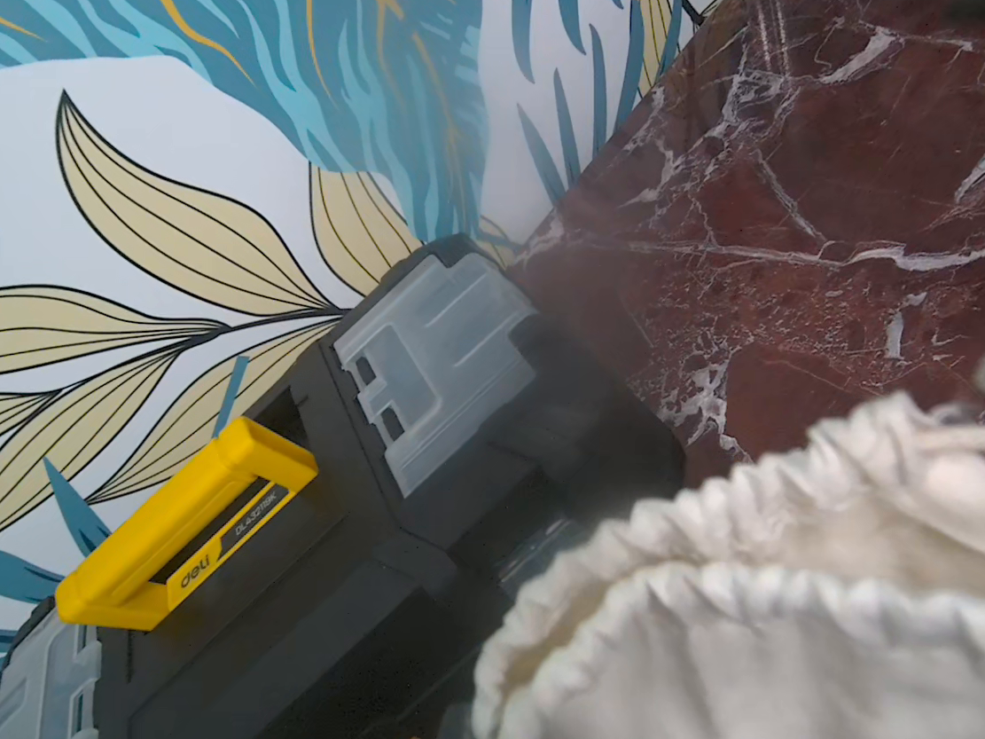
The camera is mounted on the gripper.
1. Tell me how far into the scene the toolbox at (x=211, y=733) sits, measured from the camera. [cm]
It's about 26.8 cm away.
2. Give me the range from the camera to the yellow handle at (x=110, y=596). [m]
That's 0.285 m.
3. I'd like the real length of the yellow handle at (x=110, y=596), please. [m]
My estimate is 0.125 m.
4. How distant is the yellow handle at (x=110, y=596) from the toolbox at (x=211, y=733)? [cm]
My estimate is 7.8 cm.
